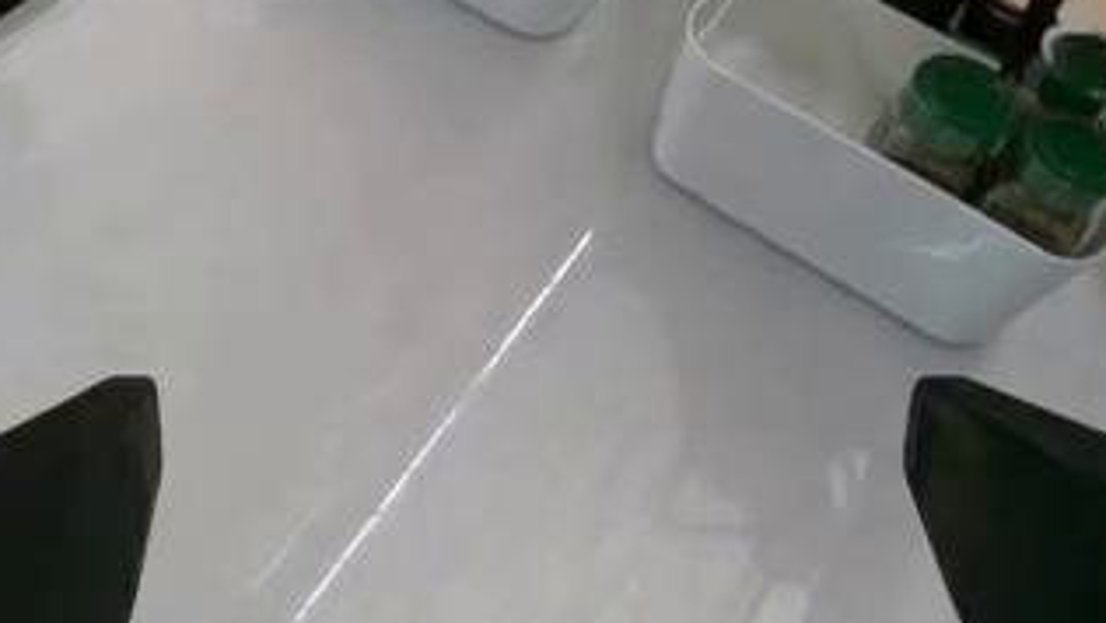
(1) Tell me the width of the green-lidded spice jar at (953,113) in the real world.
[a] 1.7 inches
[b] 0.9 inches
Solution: a
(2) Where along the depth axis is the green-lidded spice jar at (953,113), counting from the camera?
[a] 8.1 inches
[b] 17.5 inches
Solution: b
